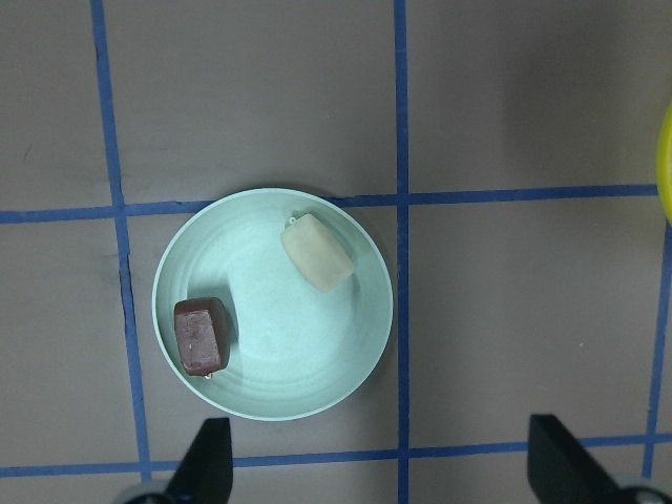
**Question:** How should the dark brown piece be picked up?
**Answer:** Grip it gently across its narrow sides

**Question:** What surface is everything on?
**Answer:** It is a flat grey surface marked with a grid of blue lines.

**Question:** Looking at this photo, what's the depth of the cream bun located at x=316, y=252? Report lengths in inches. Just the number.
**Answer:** 15.4

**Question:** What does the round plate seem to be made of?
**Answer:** Smooth plastic or ceramic

